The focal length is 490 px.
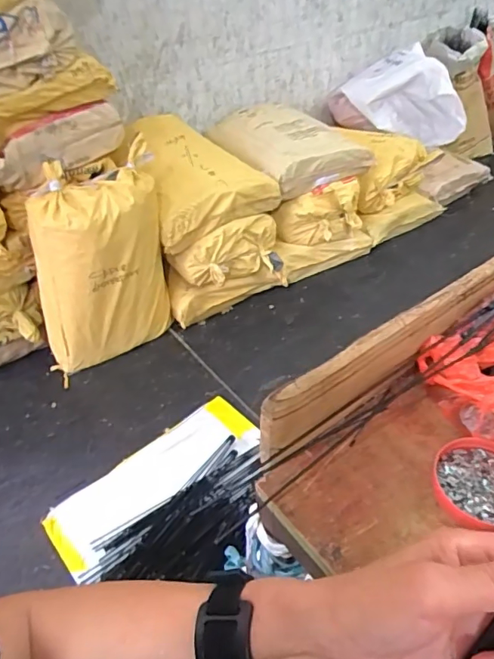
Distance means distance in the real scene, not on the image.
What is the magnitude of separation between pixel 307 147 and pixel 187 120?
591 millimetres

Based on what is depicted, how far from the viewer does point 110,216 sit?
1.418 meters

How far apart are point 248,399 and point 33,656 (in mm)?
1308

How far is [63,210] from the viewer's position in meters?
1.377

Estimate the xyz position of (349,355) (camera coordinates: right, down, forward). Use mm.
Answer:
(89, 23, 422)

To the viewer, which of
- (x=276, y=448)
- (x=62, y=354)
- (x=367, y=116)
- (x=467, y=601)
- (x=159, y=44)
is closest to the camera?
(x=467, y=601)

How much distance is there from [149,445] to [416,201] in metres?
1.581

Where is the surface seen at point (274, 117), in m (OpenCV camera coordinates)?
(0.115, -0.883, 2.025)

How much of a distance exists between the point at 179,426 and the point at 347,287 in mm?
950

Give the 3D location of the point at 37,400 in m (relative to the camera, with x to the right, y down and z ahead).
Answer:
(-0.680, 0.232, 1.571)

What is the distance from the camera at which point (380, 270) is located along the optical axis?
2033 millimetres

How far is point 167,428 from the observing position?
144.4 centimetres

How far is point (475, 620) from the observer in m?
0.248

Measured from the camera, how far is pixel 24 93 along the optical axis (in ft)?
4.516

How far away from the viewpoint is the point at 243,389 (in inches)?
63.63

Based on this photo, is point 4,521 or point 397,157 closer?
point 4,521

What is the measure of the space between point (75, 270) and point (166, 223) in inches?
12.89

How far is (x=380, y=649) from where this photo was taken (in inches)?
9.09

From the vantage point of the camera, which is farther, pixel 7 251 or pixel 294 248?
pixel 294 248

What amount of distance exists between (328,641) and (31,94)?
1.573 metres

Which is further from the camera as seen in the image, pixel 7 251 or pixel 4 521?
pixel 7 251

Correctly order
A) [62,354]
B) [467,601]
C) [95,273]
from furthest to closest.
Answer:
[62,354]
[95,273]
[467,601]

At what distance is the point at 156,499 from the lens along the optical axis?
1.261 meters
